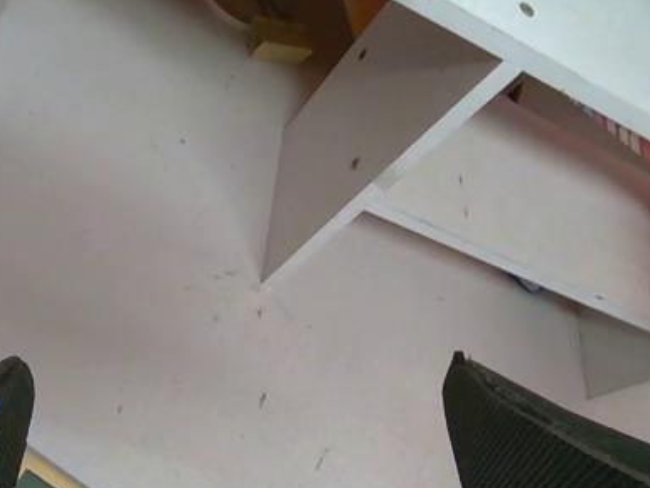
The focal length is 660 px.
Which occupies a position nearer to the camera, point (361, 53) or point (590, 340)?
point (361, 53)

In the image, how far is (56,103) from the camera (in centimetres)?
45.6

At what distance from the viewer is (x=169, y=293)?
0.433 meters

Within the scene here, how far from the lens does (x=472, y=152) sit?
46.5 centimetres

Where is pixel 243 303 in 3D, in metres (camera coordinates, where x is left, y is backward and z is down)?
(0.058, -0.460, 0.042)

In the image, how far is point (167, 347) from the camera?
41.4 centimetres

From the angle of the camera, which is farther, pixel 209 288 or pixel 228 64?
pixel 228 64

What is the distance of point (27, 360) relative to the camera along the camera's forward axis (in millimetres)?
363

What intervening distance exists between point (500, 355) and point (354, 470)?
188 millimetres

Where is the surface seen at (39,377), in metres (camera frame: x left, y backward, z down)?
(0.165, -0.362, 0.077)

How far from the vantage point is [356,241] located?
545 mm

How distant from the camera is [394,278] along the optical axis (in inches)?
21.59

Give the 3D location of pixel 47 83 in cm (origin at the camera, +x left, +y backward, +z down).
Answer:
(19.8, -46.0, -11.5)

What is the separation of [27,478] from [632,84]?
1.169 feet

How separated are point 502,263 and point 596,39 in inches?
5.91

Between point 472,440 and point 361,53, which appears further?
point 361,53

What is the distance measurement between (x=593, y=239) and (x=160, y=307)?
1.003ft

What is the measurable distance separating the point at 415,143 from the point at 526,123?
0.653 ft

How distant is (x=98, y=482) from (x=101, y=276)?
129 millimetres

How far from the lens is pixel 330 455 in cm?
44.0

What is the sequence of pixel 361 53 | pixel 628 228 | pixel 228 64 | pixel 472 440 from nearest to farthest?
1. pixel 472 440
2. pixel 361 53
3. pixel 628 228
4. pixel 228 64

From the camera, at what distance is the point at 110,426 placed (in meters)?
0.371

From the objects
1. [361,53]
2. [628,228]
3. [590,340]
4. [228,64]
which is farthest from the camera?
[590,340]
